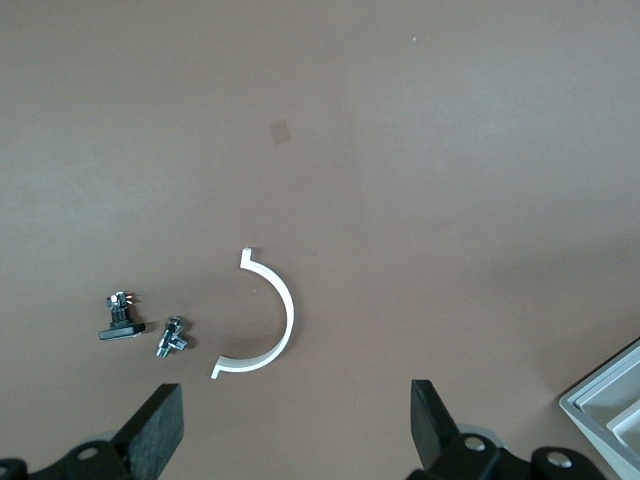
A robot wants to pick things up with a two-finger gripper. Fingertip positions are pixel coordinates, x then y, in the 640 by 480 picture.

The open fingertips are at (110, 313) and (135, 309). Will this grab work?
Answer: Yes

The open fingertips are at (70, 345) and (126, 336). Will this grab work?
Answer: No

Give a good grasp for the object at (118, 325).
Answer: [[95, 332], [152, 323]]

